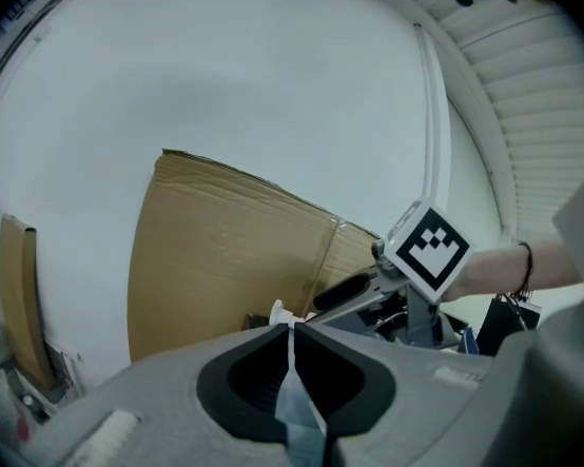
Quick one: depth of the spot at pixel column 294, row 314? About 25.4 cm.
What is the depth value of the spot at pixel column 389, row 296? About 12.0 cm.
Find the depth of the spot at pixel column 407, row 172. About 36.3 cm.
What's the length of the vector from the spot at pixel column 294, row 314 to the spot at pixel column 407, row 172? About 44.9 cm.
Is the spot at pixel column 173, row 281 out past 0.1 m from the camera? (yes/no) Yes.
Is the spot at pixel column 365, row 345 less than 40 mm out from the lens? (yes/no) No.
